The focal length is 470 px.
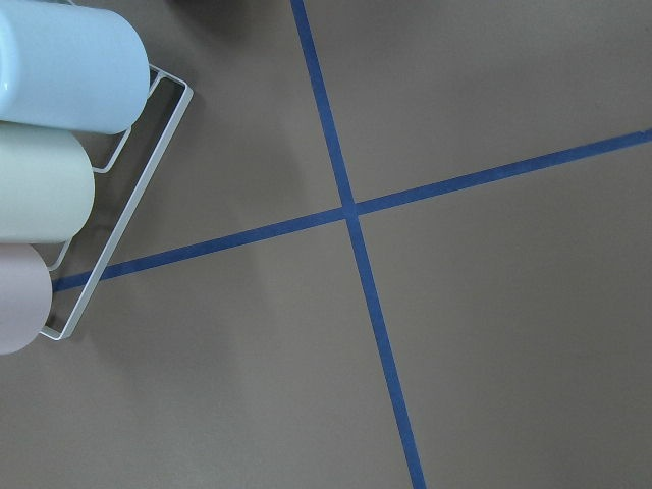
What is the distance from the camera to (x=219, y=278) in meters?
0.379

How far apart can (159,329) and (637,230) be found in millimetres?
381

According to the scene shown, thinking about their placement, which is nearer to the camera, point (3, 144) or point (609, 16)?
point (3, 144)

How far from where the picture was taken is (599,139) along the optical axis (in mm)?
365

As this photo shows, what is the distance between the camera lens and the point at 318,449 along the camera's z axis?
372mm

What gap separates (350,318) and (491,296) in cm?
11.0

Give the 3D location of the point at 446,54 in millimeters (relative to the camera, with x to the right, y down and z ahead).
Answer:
(95, -152, 373)

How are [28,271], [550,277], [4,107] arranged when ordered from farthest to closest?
1. [550,277]
2. [28,271]
3. [4,107]

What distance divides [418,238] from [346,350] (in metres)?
0.104

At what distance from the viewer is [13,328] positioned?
279mm

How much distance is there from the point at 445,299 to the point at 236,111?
0.223m

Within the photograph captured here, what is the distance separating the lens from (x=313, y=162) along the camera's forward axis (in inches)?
14.85

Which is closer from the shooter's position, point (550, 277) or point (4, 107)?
point (4, 107)

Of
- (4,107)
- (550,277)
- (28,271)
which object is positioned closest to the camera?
(4,107)

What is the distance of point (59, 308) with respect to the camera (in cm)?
38.5

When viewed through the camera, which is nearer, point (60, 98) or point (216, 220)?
point (60, 98)

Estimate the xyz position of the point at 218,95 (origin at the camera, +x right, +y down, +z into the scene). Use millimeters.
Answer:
(-87, -123, 382)

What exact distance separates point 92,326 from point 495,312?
1.055 feet

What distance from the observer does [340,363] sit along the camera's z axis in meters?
0.373

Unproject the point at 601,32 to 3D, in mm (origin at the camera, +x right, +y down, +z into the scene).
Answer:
(214, -168, 367)

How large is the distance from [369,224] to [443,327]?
0.099 meters

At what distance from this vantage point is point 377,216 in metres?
0.374

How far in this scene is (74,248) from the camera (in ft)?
1.263
